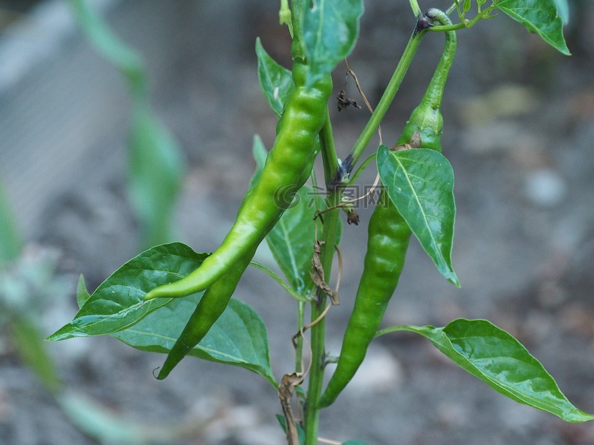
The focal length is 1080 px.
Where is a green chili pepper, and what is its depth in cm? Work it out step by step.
Pixel: (389, 236)
Edge pixels: (328, 404), (447, 18)
Size in the image = sqrt((447 - 328)^2 + (404 - 18)^2) = 404 px
True size: about 12.3 cm
Depth = focal length * true size / size in the image = 1080 * 12.3 / 404 = 32.9 cm
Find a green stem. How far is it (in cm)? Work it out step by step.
Pixel: (385, 99)
Edge pixels: (348, 172), (422, 31)
Size in the image = sqrt((422 - 348)^2 + (172 - 31)^2) = 159 px
True size: about 4.6 cm
Depth = focal length * true size / size in the image = 1080 * 4.6 / 159 = 31.2 cm
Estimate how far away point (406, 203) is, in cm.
29.3
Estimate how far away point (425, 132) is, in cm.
31.7
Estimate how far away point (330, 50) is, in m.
0.263
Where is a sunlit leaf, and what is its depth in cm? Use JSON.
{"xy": [501, 364], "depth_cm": 32.1}
